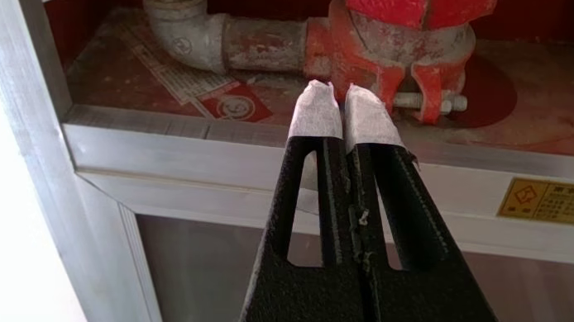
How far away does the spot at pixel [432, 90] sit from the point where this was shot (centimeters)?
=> Approx. 30.7 centimeters.
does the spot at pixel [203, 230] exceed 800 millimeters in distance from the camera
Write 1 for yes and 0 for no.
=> 0
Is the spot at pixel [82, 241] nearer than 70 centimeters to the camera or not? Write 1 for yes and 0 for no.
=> 1
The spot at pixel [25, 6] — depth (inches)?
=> Approx. 10.5 inches.
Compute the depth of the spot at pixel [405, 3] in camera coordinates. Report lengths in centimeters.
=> Approx. 27.9 centimeters.
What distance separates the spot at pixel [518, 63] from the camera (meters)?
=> Approx. 0.389 meters.
